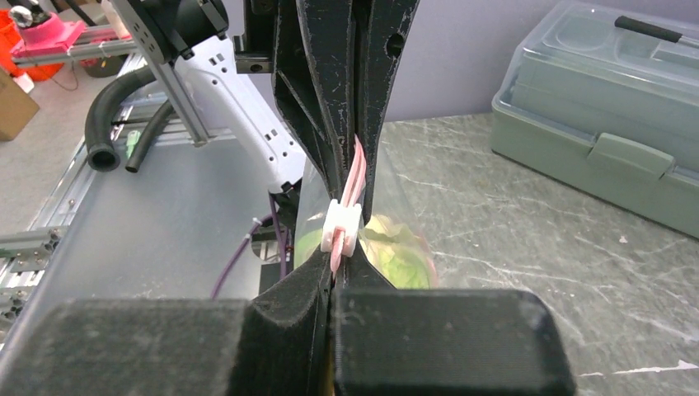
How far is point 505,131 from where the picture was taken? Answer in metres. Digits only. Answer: 0.615
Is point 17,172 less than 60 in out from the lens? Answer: No.
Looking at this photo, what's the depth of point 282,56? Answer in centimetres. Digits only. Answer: 16.2
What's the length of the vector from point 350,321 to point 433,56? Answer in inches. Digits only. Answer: 28.3
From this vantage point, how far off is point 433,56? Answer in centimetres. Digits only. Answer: 67.9
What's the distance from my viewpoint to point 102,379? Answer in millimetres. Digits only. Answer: 29
